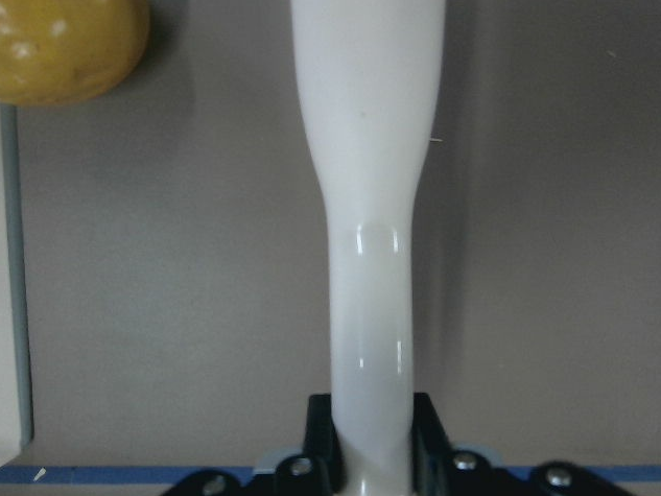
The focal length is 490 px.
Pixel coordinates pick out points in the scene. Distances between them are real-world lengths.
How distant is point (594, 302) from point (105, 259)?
8.92 inches

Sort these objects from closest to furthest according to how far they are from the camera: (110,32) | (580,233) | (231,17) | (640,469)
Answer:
(110,32) → (231,17) → (580,233) → (640,469)

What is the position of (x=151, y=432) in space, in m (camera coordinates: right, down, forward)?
(-0.086, 0.089, 0.232)

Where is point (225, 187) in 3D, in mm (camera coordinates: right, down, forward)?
(-46, -26, 210)

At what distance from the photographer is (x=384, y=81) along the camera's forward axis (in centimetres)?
12.1

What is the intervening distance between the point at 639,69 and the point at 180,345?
0.781 feet

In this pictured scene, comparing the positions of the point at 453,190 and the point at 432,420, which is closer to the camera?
the point at 432,420

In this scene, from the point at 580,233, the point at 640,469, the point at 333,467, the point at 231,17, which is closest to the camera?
the point at 333,467

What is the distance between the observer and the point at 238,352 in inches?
8.88

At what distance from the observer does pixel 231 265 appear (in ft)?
0.713

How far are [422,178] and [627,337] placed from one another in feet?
0.426

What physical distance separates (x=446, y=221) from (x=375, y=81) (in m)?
0.110

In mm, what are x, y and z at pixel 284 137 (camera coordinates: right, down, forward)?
(-20, -47, 207)

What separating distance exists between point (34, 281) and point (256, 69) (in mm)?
135

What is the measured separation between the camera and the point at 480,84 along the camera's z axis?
0.207 m

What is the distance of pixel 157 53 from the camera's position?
19.8cm

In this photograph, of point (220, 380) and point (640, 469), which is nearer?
point (220, 380)

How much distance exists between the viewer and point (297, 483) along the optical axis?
10.7 centimetres

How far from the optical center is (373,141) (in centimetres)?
12.4

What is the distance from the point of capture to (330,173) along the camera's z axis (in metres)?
0.131

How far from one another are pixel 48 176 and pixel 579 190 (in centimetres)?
23.3

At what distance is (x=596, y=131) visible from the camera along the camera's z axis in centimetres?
21.4

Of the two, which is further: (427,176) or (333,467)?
(427,176)
